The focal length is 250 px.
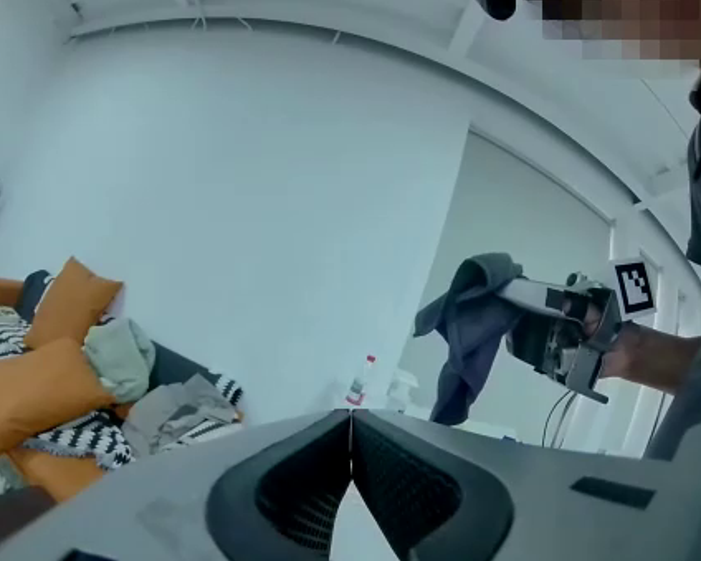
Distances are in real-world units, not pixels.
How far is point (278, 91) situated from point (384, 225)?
97.3 centimetres

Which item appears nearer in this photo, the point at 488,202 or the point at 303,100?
the point at 303,100

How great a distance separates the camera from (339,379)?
1.045m

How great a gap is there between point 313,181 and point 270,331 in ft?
2.366

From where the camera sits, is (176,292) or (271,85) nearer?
(176,292)

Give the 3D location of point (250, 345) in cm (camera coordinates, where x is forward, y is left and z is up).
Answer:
(102.4, 43.7, -28.2)

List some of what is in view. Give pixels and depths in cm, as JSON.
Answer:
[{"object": "cloth", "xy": [473, 323], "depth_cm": 23.0}]

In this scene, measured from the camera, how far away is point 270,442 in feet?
0.242

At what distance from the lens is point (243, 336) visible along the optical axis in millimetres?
1025

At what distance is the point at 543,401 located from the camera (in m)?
1.311

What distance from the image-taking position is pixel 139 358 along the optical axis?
0.819 metres

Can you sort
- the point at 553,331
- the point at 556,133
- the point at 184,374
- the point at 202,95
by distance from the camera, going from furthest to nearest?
the point at 556,133 > the point at 202,95 > the point at 184,374 > the point at 553,331

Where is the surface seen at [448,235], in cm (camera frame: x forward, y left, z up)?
(134.8, -55.3, 25.3)

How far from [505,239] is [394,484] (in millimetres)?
1636

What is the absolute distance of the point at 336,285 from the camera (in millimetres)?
1086

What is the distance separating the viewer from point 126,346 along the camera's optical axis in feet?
2.596

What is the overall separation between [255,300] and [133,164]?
1082 mm

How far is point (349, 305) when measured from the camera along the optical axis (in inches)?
42.60
